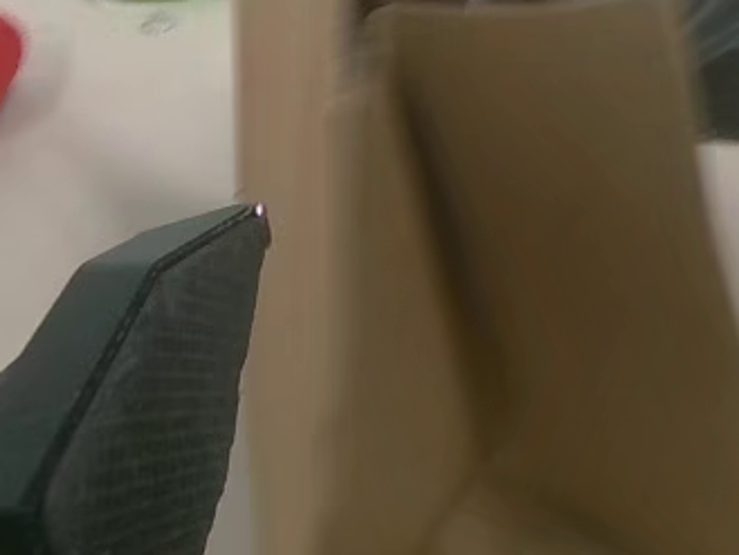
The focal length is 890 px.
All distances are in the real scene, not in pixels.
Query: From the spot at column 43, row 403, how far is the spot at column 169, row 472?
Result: 1.5 centimetres
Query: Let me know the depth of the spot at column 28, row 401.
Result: 6.7 centimetres
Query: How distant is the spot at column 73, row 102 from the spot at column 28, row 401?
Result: 38.2 centimetres
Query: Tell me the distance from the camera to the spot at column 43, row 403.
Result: 6.7 centimetres
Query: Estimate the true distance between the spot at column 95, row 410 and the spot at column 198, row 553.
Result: 2.1 centimetres
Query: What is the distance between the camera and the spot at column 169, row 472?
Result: 7.8 centimetres
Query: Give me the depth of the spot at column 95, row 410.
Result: 6.7 centimetres
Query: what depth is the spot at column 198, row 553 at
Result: 8.2 centimetres
